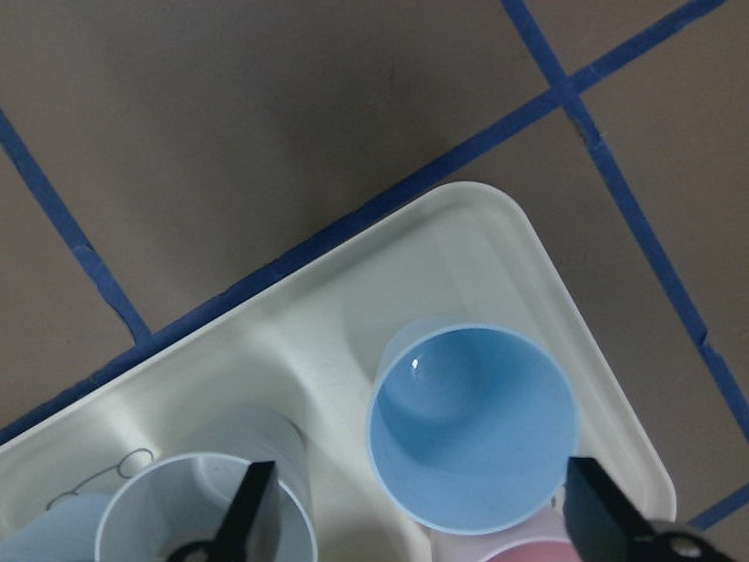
remaining end effector advance to the cup at (474,420) (inches): 3.9
side shift to align with the cup at (474,420) (inches; count right as positive): +1.3
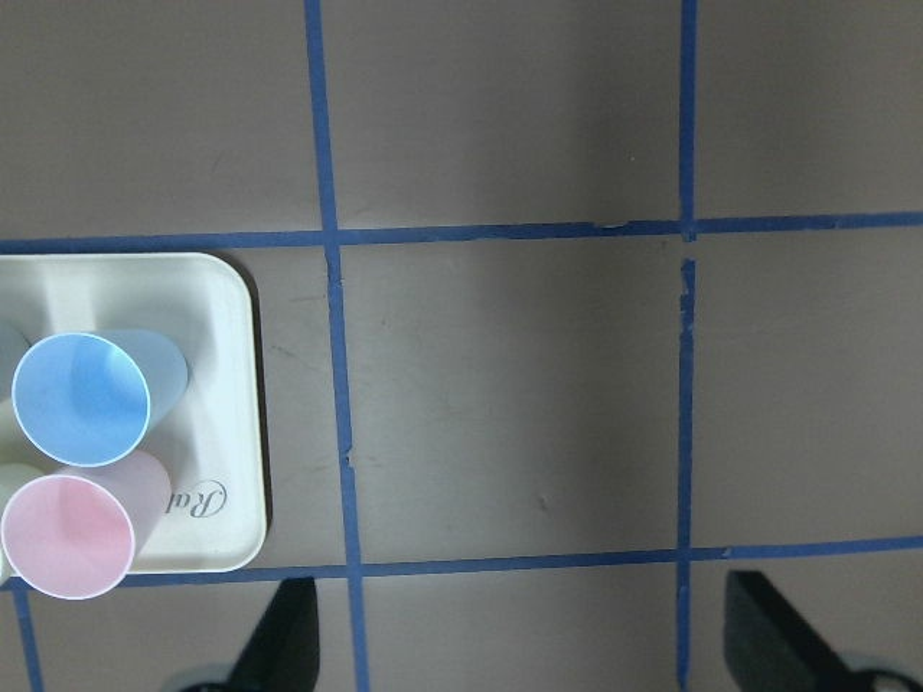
remaining end effector advance to the cup at (91,389) (inches): 10.8
side shift to align with the cup at (91,389) (inches; positive means right): -10.1
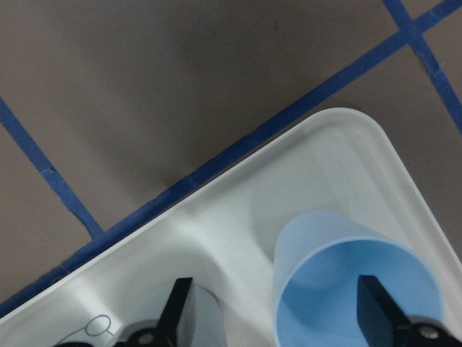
remaining end effector advance to the cup at (326,285) (inches): 2.8
side shift to align with the cup at (326,285) (inches; count right as positive): +1.5
